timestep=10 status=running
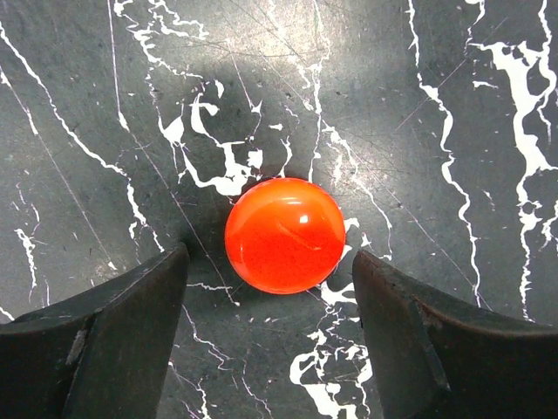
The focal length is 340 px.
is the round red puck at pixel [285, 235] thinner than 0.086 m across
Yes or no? yes
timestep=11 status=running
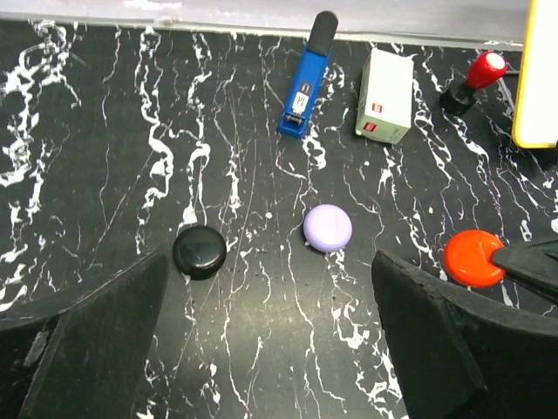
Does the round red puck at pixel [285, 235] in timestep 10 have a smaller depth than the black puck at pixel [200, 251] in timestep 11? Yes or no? yes
